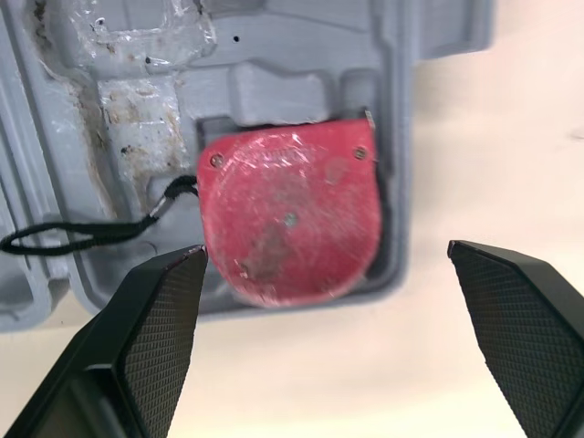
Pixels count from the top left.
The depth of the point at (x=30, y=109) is 4.4 in.
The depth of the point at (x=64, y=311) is 6.0 in.
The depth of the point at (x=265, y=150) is 4.5 in.
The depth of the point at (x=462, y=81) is 5.0 in.
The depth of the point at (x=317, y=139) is 4.5 in.
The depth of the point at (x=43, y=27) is 4.3 in.
